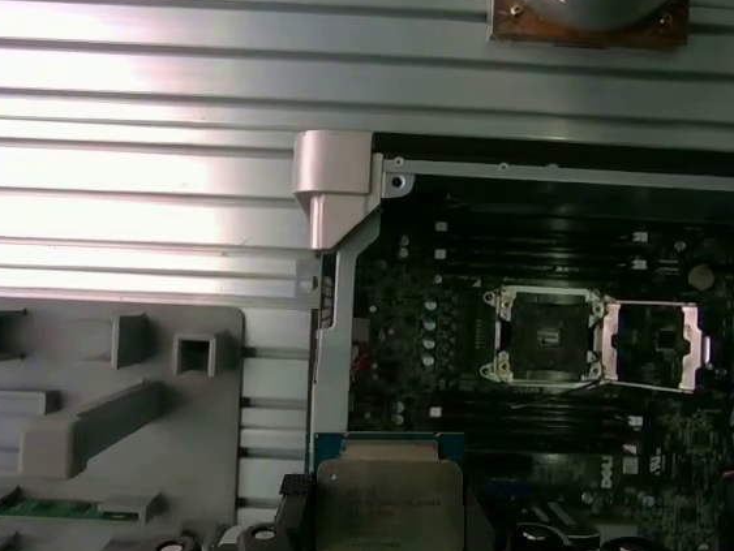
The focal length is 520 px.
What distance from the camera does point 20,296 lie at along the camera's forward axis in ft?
1.327

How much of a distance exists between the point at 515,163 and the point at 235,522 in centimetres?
33.6

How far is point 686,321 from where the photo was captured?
0.350 metres

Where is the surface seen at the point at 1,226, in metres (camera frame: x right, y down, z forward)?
(-0.293, -0.040, 0.407)

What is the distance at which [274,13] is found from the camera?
42.1 centimetres

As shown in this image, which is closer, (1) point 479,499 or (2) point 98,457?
(1) point 479,499

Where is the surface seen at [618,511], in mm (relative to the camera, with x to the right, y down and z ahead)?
(192, 180, 390)

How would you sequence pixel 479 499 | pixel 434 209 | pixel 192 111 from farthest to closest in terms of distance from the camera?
1. pixel 192 111
2. pixel 434 209
3. pixel 479 499

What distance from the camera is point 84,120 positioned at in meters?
0.413

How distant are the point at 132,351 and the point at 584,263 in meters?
0.347

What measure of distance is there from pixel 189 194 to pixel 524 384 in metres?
0.300

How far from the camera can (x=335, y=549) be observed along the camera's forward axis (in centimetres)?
14.6

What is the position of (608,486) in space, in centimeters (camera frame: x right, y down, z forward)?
(18.4, 16.1, 39.0)

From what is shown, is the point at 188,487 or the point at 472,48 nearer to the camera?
the point at 188,487

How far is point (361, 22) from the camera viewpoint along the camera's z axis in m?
0.423

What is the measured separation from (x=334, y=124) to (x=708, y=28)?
12.39 inches

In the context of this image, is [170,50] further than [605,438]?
Yes

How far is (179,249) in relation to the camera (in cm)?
41.0

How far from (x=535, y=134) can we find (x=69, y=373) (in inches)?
16.34

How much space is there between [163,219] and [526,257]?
0.933ft

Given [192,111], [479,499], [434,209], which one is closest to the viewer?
[479,499]

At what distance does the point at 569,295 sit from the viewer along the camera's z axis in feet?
1.289

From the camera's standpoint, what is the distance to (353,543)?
14.6 cm
